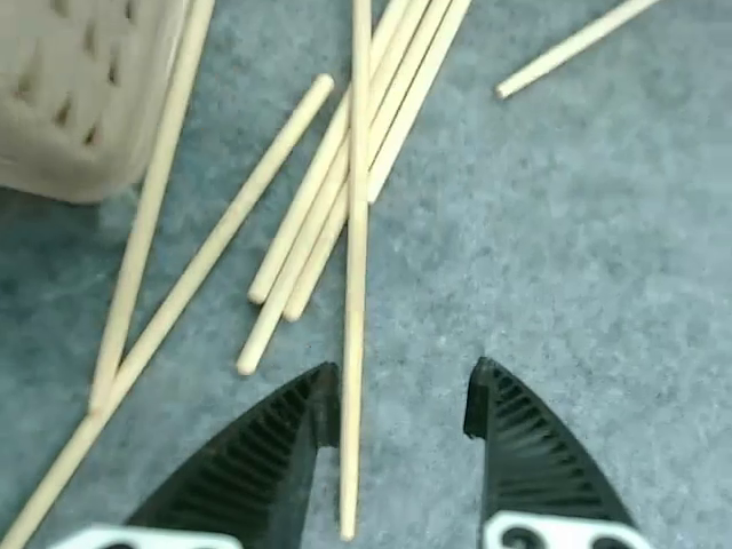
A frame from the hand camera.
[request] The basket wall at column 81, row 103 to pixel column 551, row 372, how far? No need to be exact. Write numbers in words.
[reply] One hundred fifty-one millimetres
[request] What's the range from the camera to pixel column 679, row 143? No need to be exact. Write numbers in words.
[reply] One hundred eighty millimetres
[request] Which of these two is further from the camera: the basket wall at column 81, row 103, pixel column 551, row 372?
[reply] Pixel column 551, row 372
